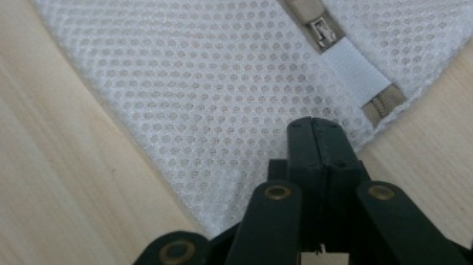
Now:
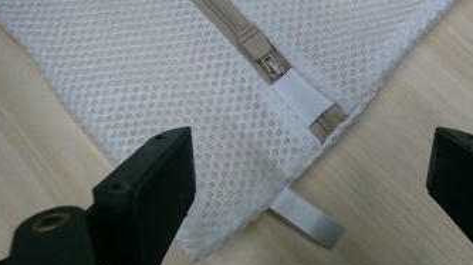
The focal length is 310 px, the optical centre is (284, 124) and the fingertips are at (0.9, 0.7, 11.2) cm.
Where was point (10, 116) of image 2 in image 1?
[0, 62]
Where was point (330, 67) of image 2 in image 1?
[391, 40]
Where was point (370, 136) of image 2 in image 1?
[426, 124]
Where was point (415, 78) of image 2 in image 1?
out of view
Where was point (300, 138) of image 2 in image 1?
[350, 120]
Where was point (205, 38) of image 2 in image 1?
out of view
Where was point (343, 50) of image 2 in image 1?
[407, 21]
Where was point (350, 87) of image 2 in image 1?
[413, 65]
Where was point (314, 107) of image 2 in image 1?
[368, 85]
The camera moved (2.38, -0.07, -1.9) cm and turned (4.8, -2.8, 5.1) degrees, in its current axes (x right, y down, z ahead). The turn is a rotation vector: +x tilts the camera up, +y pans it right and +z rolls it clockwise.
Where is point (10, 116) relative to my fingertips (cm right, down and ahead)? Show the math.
Same point in image 1: (0, 62)
Lens distortion: small, but the point shifts too little to triangulate reliably
Estimated depth ~ 14.3 cm
Right of the camera ~ -12.8 cm
Down from the camera ~ -0.3 cm
Offset = (right, down, depth) - fingertips = (-12.8, -0.3, 14.3) - (0.9, 0.7, 11.2) = (-13.7, -1.0, 3.1) cm
Is that point where the fingertips would close? no
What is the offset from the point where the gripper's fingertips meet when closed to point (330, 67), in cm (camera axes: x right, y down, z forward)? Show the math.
Same point in image 1: (391, 40)
Lens distortion: small
With the camera's turn undone = (391, 40) rotated by (-4.8, 2.8, -5.1) degrees = (399, 56)
Disparity in x = 399 - 330 = 69 px
Pixels from centre = 399 - 284 = 115 px
Depth = (focal length * move right - pixels from centre * move ahead) / disparity = (310 * 2.38 - 115 * (-1.9)) / 69 = (737.8 - (-218.5)) / 69 = 956.3 / 69 = 13.9 cm
Right of the camera = (x - centre x) * depth / focal length = (330 - 284) * 13.9 / 310 = 2.1 cm
Down from the camera = (y - centre y) * depth / focal length = (67 - 124) * 13.9 / 310 = -2.6 cm
Offset = (right, down, depth) - fingertips = (2.1, -2.6, 13.9) - (0.9, 0.7, 11.2) = (1.2, -3.3, 2.7) cm
Is that point where the fingertips would close? no
